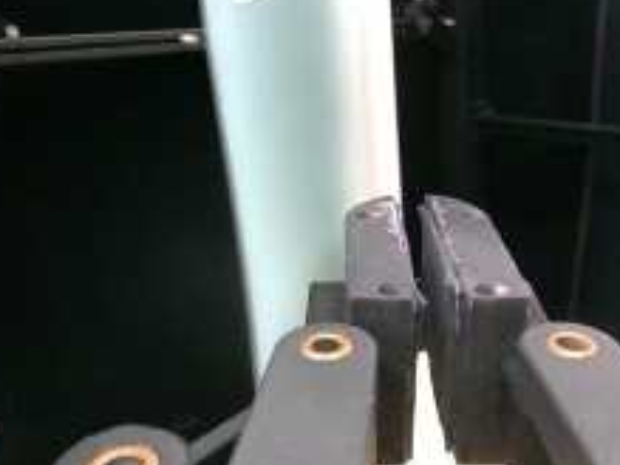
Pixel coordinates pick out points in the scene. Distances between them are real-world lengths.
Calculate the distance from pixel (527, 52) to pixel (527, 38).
0.03 m
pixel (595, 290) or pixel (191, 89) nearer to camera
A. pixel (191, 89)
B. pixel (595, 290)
A
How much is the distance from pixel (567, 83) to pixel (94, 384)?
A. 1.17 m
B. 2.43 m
A
